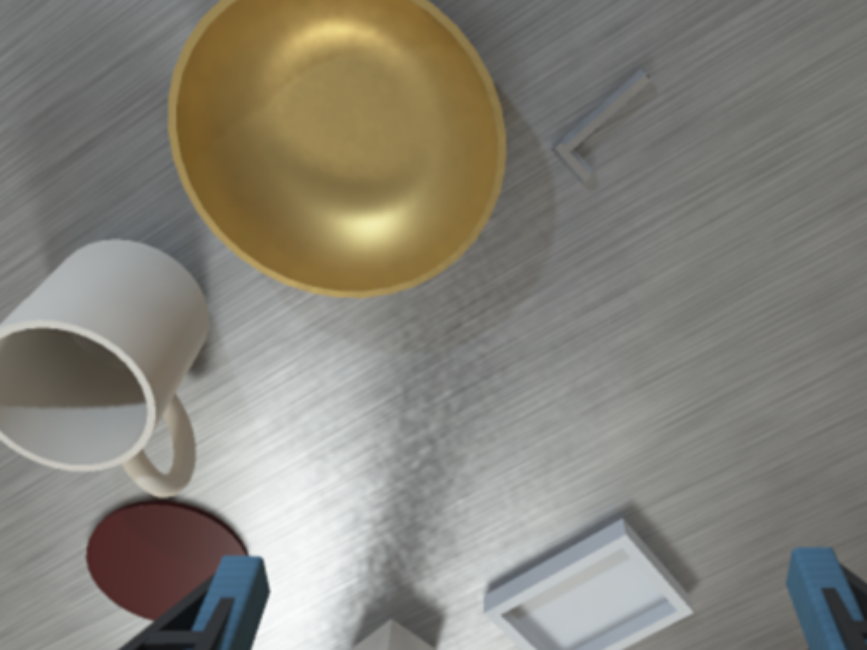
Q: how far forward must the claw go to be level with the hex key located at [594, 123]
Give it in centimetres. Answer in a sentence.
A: The forward distance from the fingertips along the gripper's pointing direction to the hex key located at [594, 123] is 26.8 centimetres.
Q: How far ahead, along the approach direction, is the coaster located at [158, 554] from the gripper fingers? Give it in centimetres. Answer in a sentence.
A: To be level with the coaster located at [158, 554], the gripper must still advance 26.5 centimetres.
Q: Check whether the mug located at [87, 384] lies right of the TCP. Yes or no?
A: No.
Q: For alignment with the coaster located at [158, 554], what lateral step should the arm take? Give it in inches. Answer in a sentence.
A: To be in line with the coaster located at [158, 554], the fingertips should slide 7.7 inches left.
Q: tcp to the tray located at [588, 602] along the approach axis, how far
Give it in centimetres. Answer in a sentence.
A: The forward distance from the fingertips along the gripper's pointing direction to the tray located at [588, 602] is 27.2 centimetres.
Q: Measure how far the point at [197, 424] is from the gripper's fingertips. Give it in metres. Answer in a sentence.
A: Right now, the point at [197, 424] is 0.348 metres from the gripper tips.
